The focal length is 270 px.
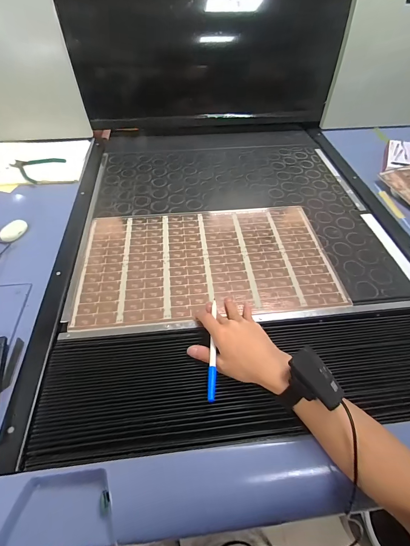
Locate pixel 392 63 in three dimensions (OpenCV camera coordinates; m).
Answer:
(0.629, -0.703, 0.910)

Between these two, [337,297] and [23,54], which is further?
[23,54]

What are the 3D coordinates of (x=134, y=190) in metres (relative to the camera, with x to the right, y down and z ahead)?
(-0.189, -0.222, 0.728)

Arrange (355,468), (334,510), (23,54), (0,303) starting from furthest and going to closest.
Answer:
(23,54), (0,303), (334,510), (355,468)

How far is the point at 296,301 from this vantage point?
50.8cm

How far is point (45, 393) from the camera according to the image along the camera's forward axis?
0.400 meters

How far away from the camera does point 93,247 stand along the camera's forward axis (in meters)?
0.592

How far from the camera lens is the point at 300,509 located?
1.166ft

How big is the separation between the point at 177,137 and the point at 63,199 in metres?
0.426

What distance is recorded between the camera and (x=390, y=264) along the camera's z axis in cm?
57.5

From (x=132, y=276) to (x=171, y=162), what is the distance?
0.434 meters

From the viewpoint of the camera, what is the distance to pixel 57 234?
623 millimetres

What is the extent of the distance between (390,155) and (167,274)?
740 mm

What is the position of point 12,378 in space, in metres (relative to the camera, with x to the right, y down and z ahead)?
(-0.295, 0.163, 0.418)

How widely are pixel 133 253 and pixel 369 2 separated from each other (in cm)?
93.7

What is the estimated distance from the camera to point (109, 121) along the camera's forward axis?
34.92 inches

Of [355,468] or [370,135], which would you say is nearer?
[355,468]

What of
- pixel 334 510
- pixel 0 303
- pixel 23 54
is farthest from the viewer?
pixel 23 54

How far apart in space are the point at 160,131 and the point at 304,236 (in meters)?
0.606

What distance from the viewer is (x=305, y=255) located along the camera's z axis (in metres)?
0.586

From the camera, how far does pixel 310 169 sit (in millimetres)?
791

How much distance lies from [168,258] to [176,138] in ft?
1.691

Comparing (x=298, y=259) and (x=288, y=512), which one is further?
(x=298, y=259)
